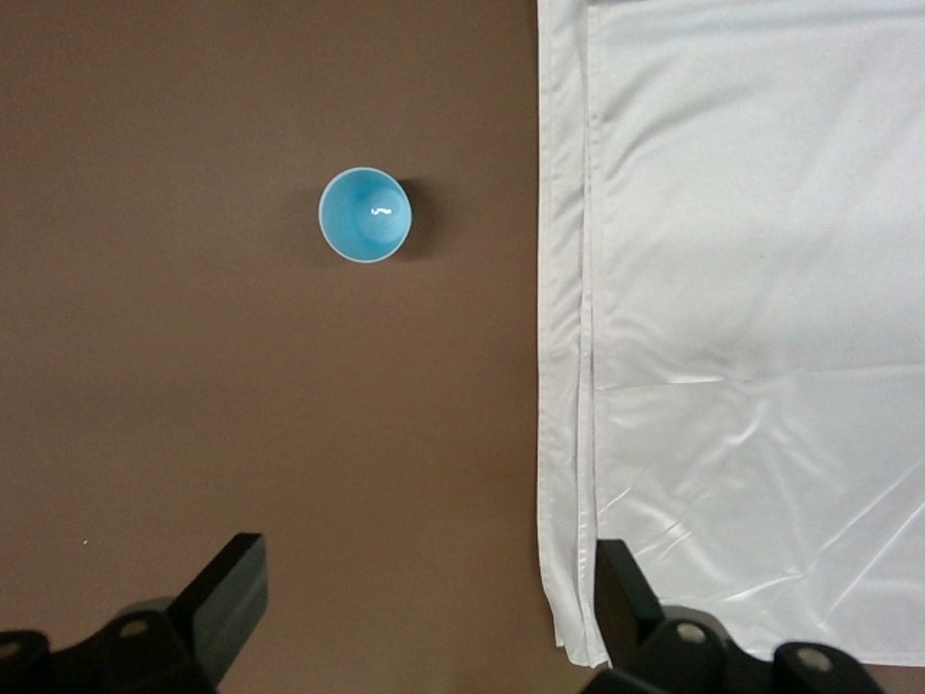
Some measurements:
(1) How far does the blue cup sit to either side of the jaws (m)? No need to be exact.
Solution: 0.09 m to the left.
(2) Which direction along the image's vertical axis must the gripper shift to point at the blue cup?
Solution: Up.
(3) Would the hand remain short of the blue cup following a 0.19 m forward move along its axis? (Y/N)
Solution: Y.
